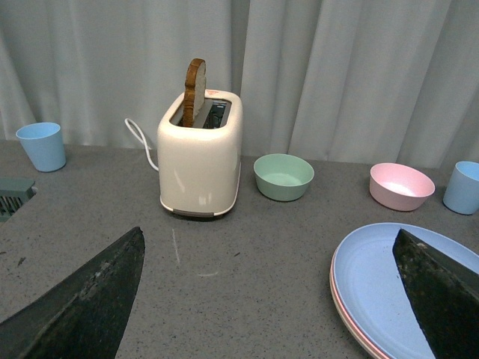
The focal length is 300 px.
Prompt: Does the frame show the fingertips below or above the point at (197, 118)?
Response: In the frame, the fingertips are below the point at (197, 118).

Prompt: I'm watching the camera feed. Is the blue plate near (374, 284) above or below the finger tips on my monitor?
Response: The blue plate near (374, 284) appears below the finger tips in the shot.

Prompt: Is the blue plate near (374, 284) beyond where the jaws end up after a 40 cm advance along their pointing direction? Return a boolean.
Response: false

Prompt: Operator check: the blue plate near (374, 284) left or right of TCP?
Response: For the blue plate near (374, 284), it's right.

